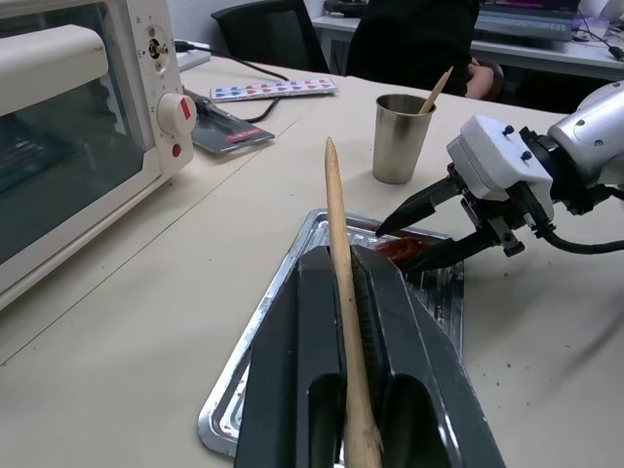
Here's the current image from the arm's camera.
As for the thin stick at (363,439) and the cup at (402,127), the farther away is the cup.
